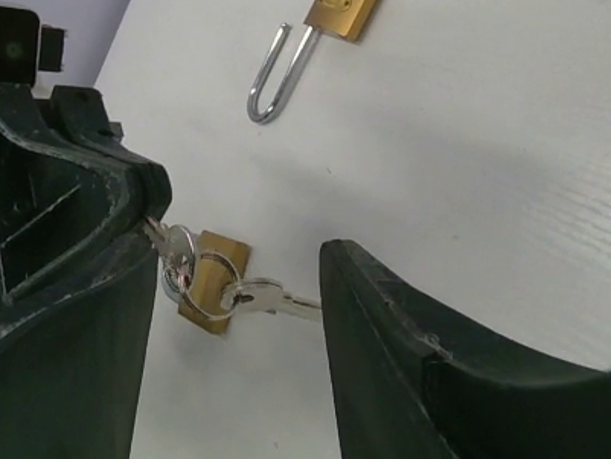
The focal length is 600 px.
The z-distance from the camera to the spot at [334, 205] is 376 millimetres.
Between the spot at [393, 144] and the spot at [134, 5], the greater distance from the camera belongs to the spot at [134, 5].
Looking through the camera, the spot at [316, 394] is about 350 millimetres away.
